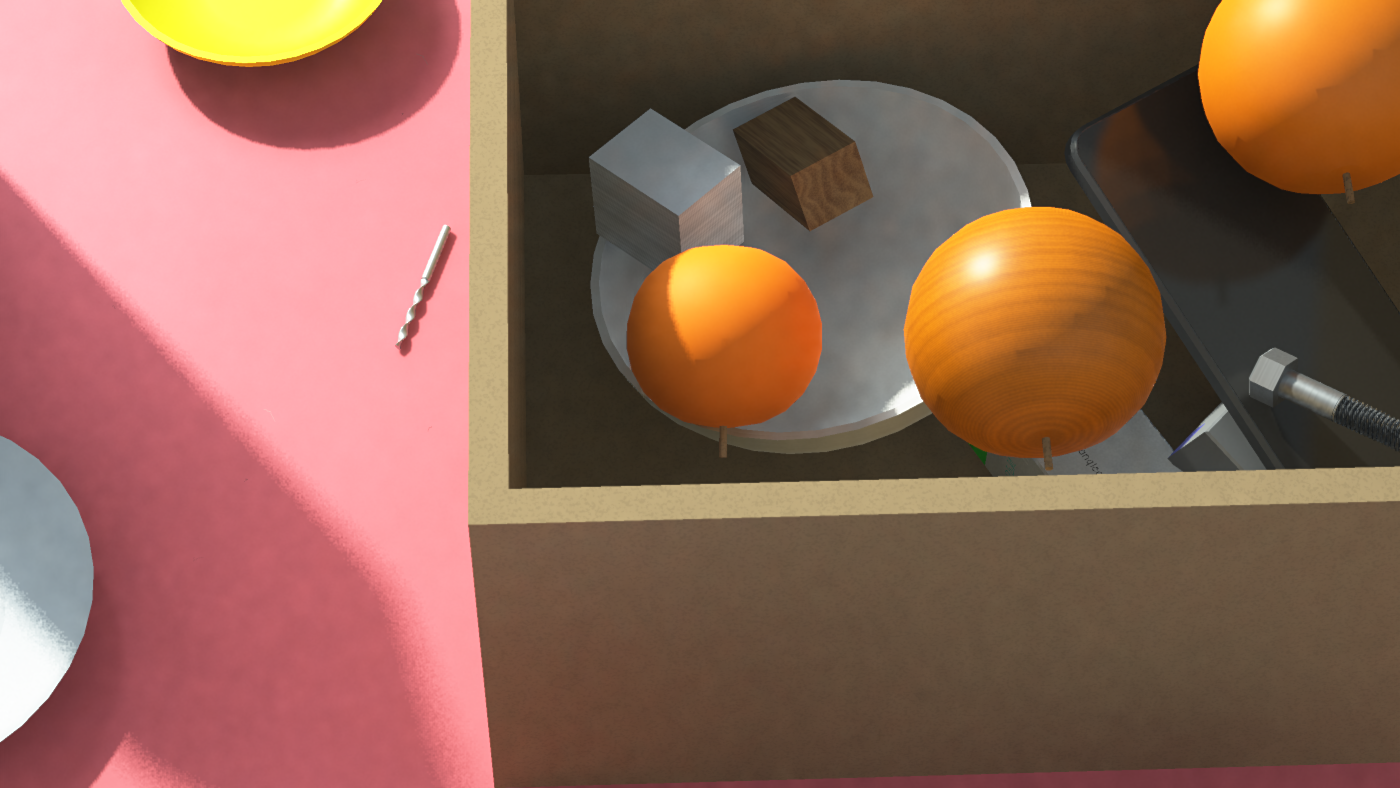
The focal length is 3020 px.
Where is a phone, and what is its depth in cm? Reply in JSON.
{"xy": [1245, 273], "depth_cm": 100.7}
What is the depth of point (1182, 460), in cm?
100.7
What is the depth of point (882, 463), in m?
1.05
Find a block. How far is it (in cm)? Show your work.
Pixel: (664, 192)
Edges: (630, 255), (702, 142)
Size in the image = √((702 - 630)² + (255 - 142)²) = 134 px
True size ≈ 4.7 cm
Distance from the camera = focal length · true size / size in the image = 3020 · 4.7 / 134 = 105.9 cm
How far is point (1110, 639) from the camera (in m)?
0.92
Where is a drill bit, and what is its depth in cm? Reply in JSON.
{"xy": [424, 282], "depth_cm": 109.5}
